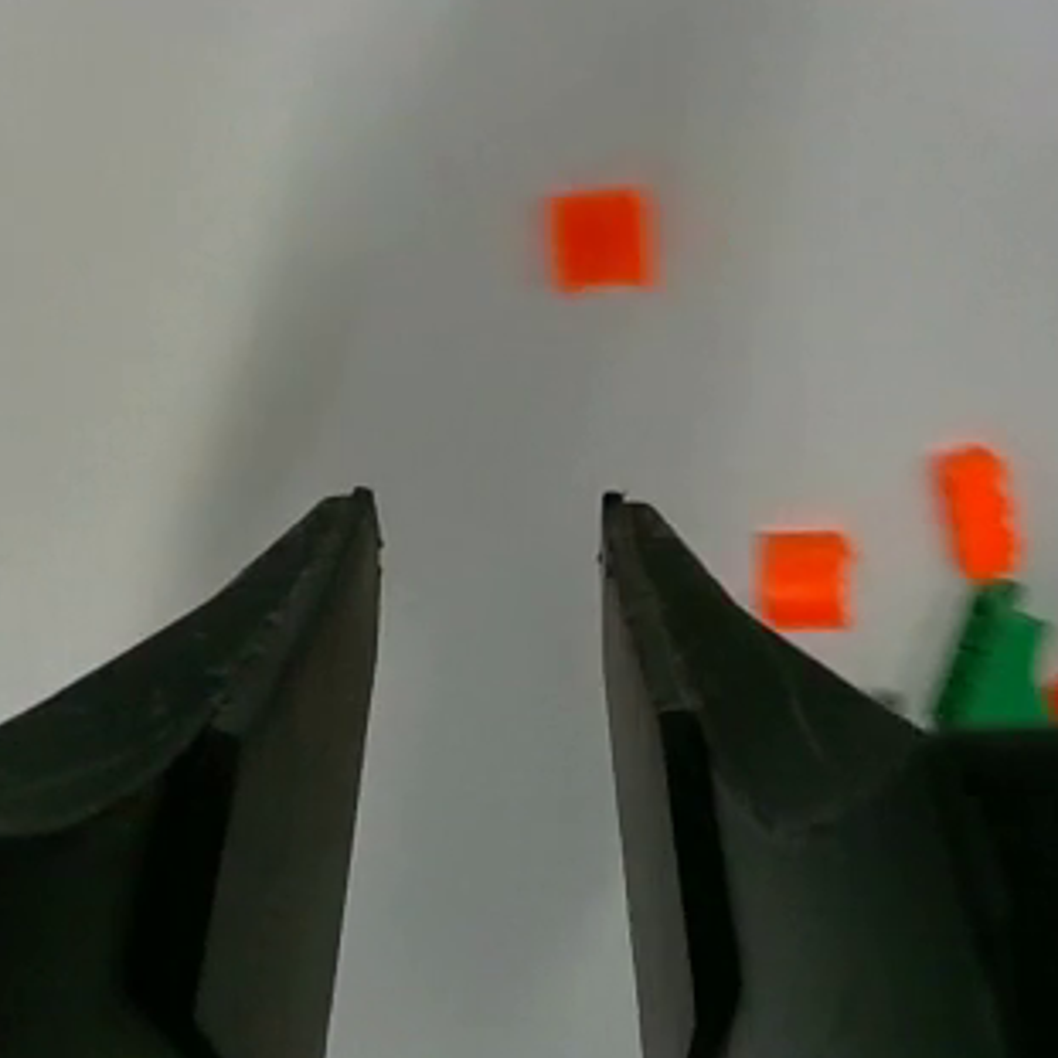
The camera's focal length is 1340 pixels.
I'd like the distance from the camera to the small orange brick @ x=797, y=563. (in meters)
0.246 m
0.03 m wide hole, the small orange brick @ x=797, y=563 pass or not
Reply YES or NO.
YES
